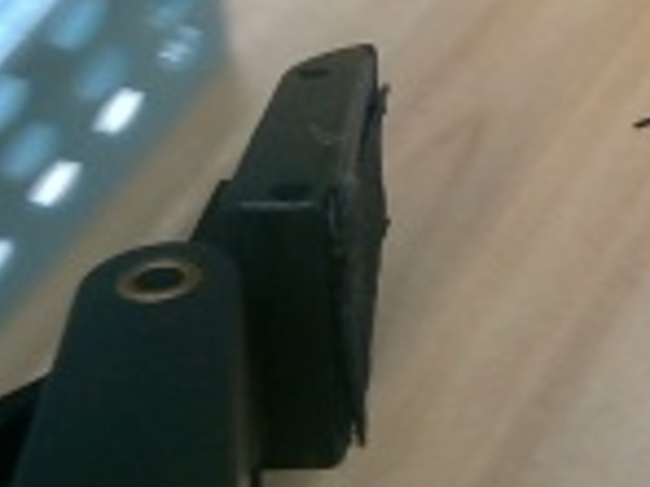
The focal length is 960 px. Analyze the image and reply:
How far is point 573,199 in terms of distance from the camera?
0.577 ft

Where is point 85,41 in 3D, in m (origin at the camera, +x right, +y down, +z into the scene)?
(-0.031, -0.027, 0.131)

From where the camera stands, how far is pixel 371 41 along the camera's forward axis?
18.7 cm

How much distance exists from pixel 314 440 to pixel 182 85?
0.334ft

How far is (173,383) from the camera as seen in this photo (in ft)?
0.218

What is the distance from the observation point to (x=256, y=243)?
0.260ft

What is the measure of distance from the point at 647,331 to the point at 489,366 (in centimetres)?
3.0

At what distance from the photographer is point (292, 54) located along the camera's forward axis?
187 mm

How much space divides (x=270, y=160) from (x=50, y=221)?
86 mm

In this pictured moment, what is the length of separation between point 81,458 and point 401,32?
140mm

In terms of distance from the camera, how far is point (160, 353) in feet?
0.228

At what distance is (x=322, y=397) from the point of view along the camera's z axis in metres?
0.082

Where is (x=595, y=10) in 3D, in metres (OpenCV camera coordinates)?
(0.056, -0.048, 0.188)

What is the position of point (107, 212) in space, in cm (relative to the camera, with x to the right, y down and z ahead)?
(-3.8, -0.6, 17.8)

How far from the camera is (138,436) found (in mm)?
62

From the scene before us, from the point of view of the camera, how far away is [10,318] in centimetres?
17.4

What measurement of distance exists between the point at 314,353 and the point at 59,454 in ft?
0.081
